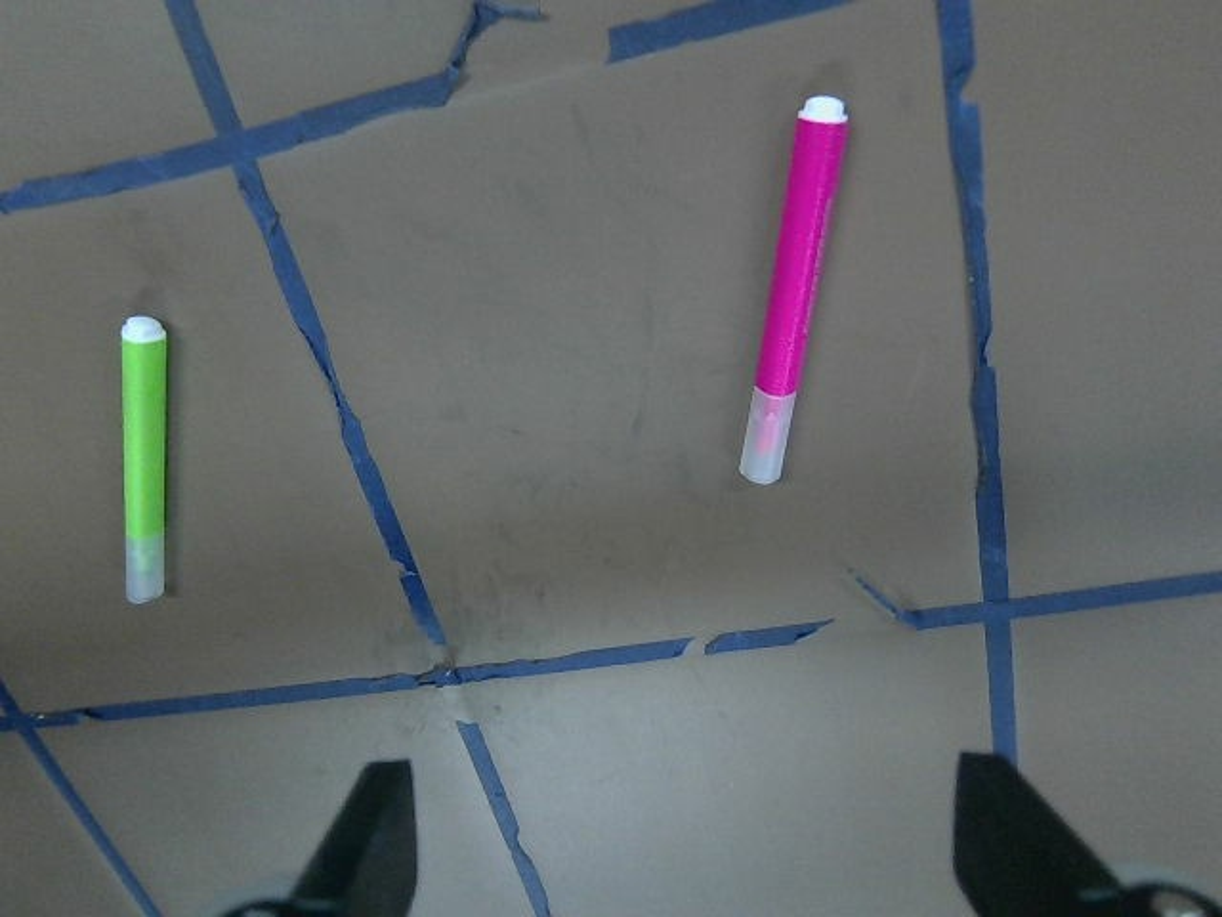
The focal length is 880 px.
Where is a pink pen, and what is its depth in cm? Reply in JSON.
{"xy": [821, 132], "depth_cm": 27.2}
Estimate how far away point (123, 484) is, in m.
0.376
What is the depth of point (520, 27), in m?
0.280
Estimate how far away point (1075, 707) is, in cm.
37.2
